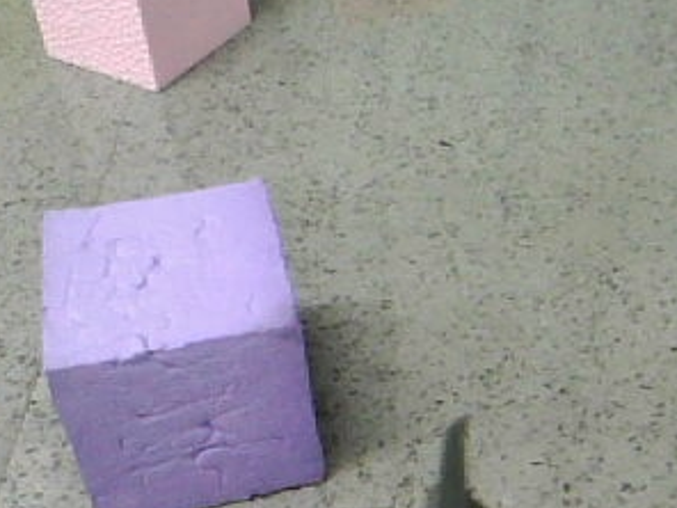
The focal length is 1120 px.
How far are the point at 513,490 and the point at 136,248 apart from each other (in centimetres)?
11.5

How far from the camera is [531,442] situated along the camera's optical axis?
300 millimetres

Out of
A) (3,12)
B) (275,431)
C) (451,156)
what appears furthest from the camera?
(3,12)

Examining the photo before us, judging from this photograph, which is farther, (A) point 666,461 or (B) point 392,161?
(B) point 392,161

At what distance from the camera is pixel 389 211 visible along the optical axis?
0.38 meters

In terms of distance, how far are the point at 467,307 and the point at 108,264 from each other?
11.5cm

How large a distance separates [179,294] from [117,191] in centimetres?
14.5

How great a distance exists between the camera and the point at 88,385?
0.26m

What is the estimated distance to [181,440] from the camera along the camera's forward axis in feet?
0.91

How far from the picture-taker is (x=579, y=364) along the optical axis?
12.63 inches

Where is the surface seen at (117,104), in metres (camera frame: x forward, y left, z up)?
(0.452, 0.087, 0.059)

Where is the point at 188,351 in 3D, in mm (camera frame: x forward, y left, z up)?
(260, 34, -22)

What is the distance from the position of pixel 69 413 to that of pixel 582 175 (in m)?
0.20

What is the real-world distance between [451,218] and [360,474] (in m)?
0.11

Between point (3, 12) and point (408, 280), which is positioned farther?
point (3, 12)

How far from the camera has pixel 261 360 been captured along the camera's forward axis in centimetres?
26.5

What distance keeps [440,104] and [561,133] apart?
50 millimetres

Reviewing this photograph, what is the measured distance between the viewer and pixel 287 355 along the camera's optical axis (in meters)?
0.27

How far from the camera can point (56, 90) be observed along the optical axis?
465 millimetres

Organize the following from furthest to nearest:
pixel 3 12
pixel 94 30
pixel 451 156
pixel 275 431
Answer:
1. pixel 3 12
2. pixel 94 30
3. pixel 451 156
4. pixel 275 431

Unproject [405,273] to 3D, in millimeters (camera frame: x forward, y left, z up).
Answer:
(359, -22, -6)

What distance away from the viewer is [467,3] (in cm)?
49.1

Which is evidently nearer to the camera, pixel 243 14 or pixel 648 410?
pixel 648 410
